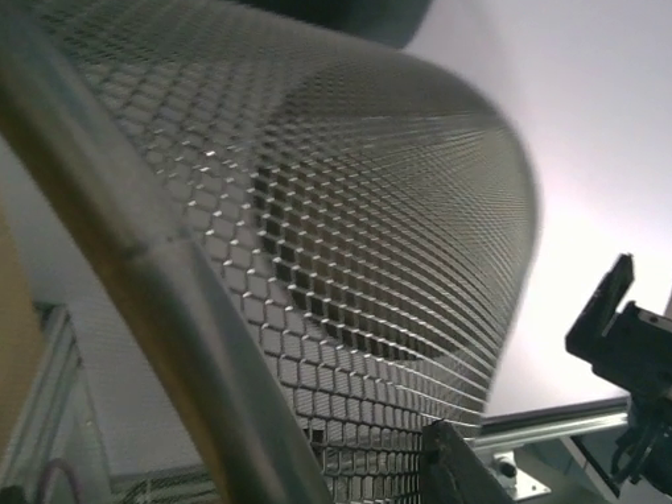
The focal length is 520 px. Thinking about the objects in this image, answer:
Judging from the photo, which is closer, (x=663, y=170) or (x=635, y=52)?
(x=635, y=52)

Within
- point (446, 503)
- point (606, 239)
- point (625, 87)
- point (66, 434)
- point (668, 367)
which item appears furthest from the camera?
point (606, 239)

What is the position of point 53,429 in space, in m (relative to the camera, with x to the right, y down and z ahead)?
(-0.256, 0.162, 0.477)

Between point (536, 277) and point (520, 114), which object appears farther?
point (536, 277)

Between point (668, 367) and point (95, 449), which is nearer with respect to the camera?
point (668, 367)

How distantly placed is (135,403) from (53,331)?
0.542ft

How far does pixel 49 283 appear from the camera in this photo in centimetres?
53.4

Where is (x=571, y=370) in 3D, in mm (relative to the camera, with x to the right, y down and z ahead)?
(382, 192, 809)

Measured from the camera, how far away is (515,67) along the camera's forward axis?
54.8 centimetres

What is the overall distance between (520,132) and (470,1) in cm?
15.7

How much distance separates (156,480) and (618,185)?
0.72 meters

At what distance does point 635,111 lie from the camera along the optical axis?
0.61 metres

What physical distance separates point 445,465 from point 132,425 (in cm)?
66.0

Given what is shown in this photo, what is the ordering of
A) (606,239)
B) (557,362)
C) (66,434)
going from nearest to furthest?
(66,434)
(606,239)
(557,362)

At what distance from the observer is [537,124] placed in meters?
0.59

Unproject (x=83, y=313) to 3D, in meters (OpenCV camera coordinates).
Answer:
(-0.268, 0.066, 0.564)

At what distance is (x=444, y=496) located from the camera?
71mm

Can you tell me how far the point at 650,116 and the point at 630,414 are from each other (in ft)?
1.30

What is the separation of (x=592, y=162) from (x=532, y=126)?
4.22 inches

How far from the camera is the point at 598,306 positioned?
0.33 metres

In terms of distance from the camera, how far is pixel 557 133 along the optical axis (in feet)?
1.96

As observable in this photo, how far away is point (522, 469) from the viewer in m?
0.83

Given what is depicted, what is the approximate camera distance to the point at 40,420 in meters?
0.45
